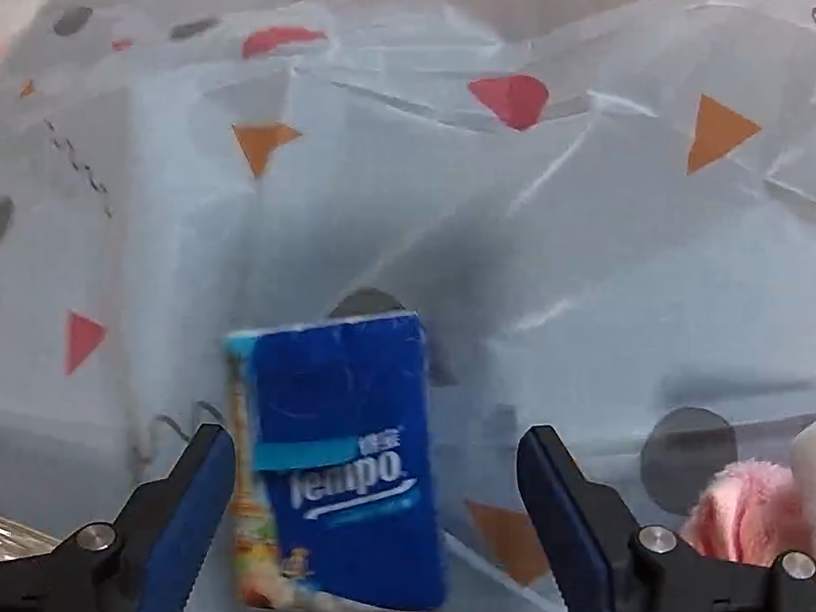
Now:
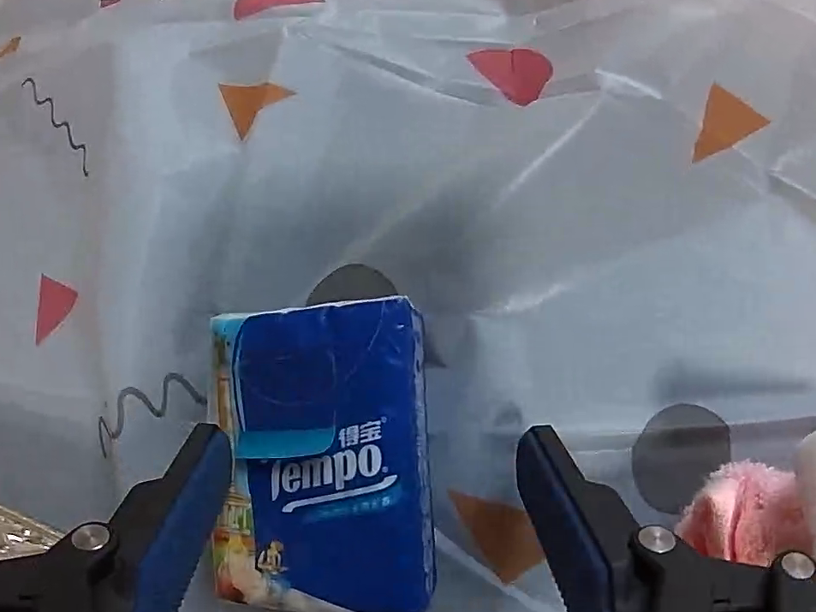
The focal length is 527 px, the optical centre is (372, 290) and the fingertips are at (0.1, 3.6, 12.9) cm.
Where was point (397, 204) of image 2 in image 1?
[404, 233]
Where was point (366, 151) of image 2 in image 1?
[374, 184]
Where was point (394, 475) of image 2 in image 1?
[413, 479]
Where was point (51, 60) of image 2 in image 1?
[67, 102]
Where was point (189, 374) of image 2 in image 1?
[215, 401]
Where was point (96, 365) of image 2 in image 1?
[124, 393]
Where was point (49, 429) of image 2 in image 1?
[80, 455]
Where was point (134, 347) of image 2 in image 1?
[160, 376]
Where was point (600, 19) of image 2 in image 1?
[591, 40]
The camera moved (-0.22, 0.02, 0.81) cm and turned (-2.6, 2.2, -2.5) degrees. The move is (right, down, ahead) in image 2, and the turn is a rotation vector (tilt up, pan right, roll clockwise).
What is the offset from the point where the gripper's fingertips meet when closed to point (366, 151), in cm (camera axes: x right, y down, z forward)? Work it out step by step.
Same point in image 1: (374, 184)
Lens distortion: small
Without the rotation = (374, 184) rotated by (2.6, -2.2, 2.5) degrees = (359, 159)
Disparity in y = 159 - 151 = 8 px, too small to triangulate
Depth by eye ≈ 14.7 cm
Right of the camera = (x - centre x) * depth / focal length = (366 - 372) * 14.7 / 527 = -0.2 cm
Down from the camera = (y - centre y) * depth / focal length = (151 - 290) * 14.7 / 527 = -3.9 cm
From the fingertips = (right, down, depth) - fingertips = (-0.2, -3.9, 14.7) - (0.1, 3.6, 12.9) = (-0.3, -7.5, 1.8) cm
Between the fingers? no
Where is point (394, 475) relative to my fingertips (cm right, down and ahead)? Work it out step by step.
Same point in image 1: (413, 479)
Lens distortion: too large to triangulate
Depth by eye ≈ 10.9 cm
Right of the camera ≈ 0.5 cm
Down from the camera ≈ 4.0 cm
From the fingertips = (right, down, depth) - fingertips = (0.5, 4.0, 10.9) - (0.1, 3.6, 12.9) = (0.4, 0.4, -2.0) cm
Between the fingers? yes
